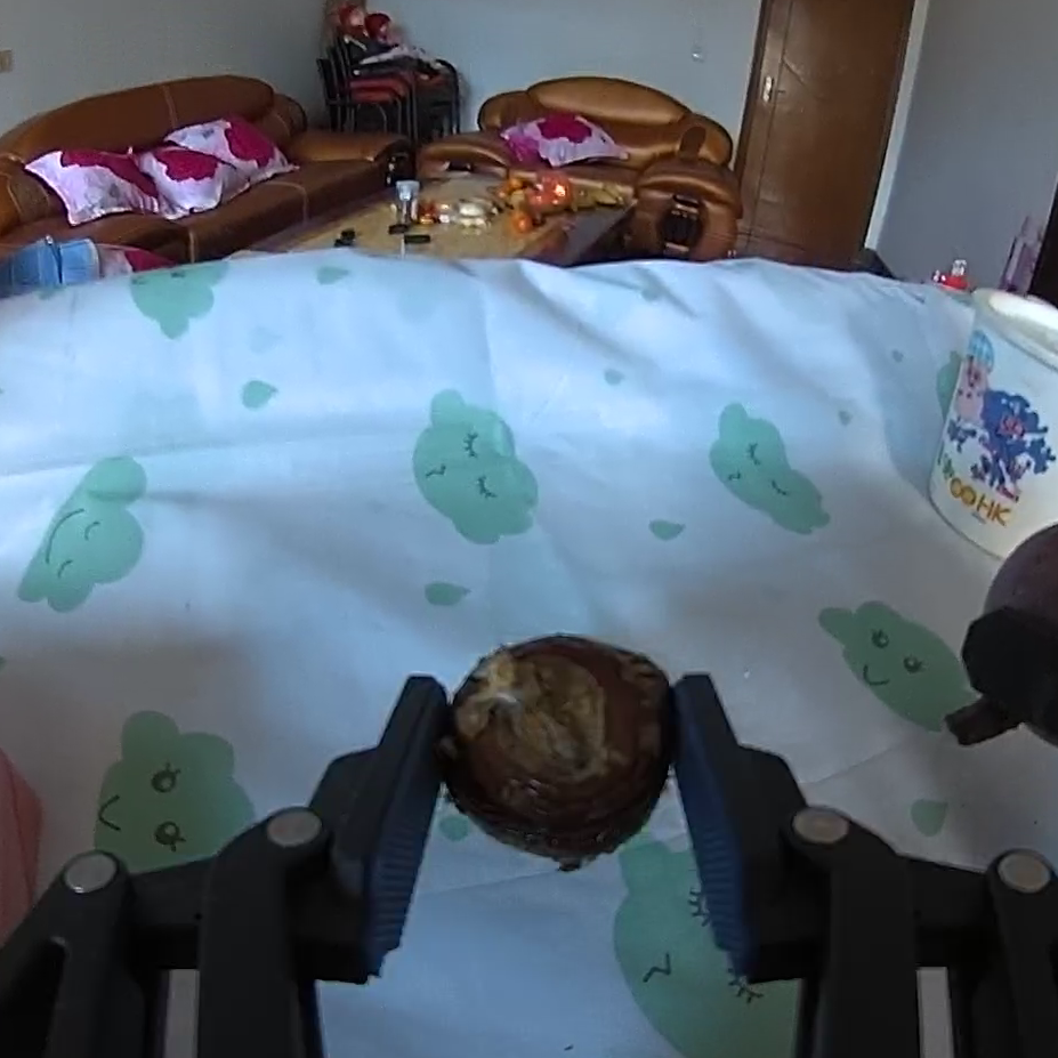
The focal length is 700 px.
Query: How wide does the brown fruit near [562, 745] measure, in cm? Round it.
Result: 4 centimeters.
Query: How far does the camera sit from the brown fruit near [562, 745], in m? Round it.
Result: 0.10 meters.
